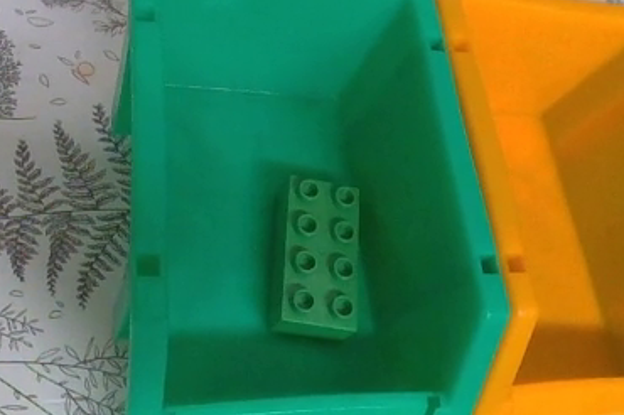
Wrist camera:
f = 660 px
How must the eight-stud green lego at pixel (316, 255) translate in the camera frame (left/right, up/down, forward/back) to arrive where the orange bin at pixel (614, 183) is?
15.0cm right, then 3.2cm up, then 4.7cm forward
Is the eight-stud green lego at pixel (316, 255) too wide to fit in a gripper that opens to 2cm? True or false?
true
